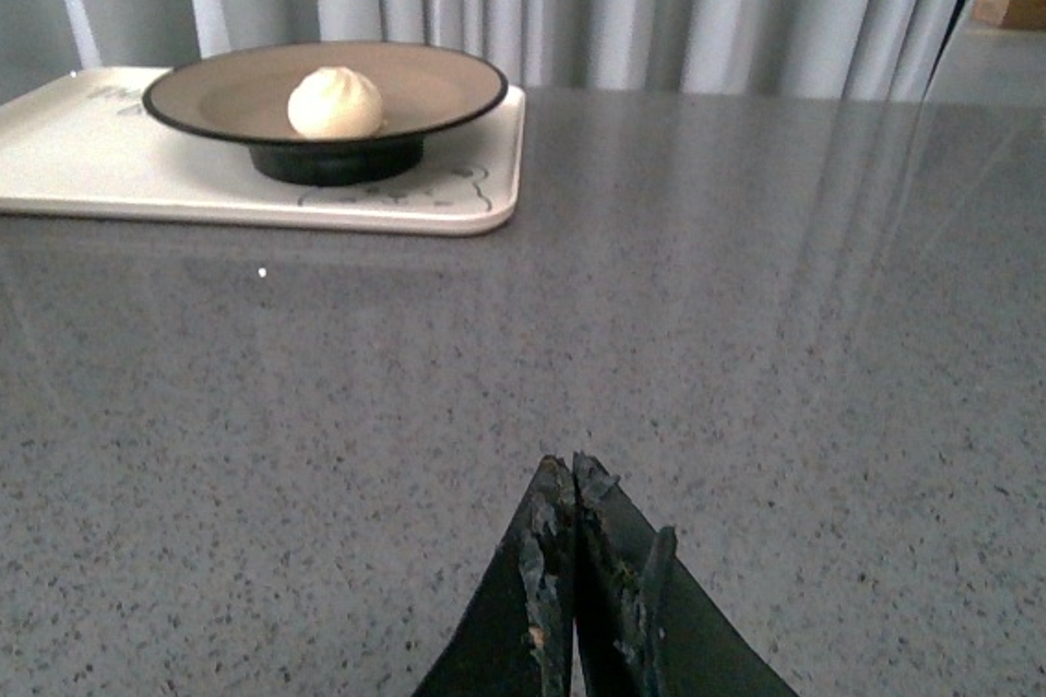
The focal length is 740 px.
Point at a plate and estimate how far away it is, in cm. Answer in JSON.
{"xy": [230, 97], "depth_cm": 49.8}
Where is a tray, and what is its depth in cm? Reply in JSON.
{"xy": [74, 148], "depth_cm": 51.1}
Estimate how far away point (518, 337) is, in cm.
32.5
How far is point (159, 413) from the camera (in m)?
0.275
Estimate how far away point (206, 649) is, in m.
0.193
